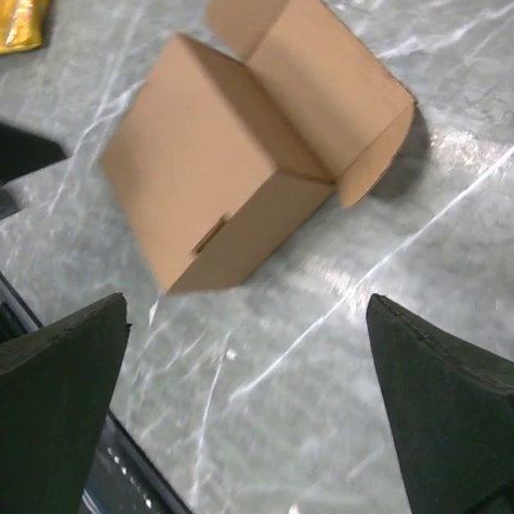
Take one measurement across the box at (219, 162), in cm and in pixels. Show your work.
Actual span ≈ 16.9 cm
Opposite edges: (139, 241), (351, 34)
Apparent span = √((351 − 139)² + (241 − 34)²) = 296 px
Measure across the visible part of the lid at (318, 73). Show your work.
Actual span ≈ 5.9 cm
Opposite edges: (277, 104), (360, 42)
Apparent span = √((360 − 277)² + (104 − 42)²) = 104 px
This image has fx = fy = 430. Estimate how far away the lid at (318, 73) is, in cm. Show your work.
Depth = focal length × actual span / apparent span = 430 × 5.9 / 104 = 24.4 cm
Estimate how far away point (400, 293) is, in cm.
22.1
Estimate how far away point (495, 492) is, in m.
0.071
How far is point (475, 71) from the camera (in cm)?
19.7
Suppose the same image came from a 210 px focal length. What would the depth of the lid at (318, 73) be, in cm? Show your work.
Depth = focal length × actual span / apparent span = 210 × 5.9 / 104 = 11.9 cm
